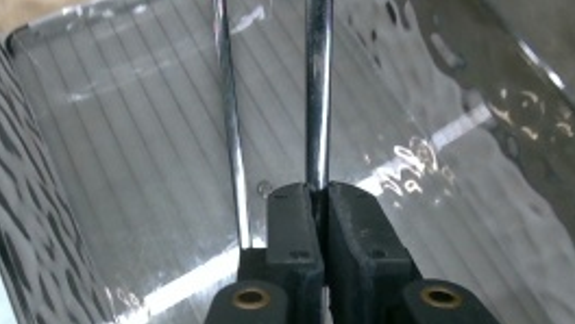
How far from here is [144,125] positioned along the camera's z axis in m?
0.206

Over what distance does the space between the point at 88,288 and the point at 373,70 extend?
152 millimetres

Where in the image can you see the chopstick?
[314, 59]

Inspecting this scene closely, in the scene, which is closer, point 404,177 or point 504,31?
point 504,31

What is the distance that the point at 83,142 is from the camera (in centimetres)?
20.1

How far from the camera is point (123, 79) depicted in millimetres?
215

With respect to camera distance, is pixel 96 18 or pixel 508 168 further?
pixel 96 18

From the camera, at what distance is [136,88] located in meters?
0.213

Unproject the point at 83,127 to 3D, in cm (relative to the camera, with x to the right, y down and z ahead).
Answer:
(-8.9, -1.5, 20.4)

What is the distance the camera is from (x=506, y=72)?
15.0cm

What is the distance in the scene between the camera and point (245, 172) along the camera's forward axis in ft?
0.650

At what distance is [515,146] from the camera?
15.9 cm

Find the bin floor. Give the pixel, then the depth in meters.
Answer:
(112, 125), 0.205 meters

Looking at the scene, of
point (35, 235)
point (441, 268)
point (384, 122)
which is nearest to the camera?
point (35, 235)

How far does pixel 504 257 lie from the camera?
0.618ft

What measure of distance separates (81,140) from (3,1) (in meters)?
0.072

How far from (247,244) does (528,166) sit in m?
0.104

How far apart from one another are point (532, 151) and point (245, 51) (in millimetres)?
130

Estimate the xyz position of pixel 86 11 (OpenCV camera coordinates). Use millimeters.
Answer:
(-98, -72, 229)
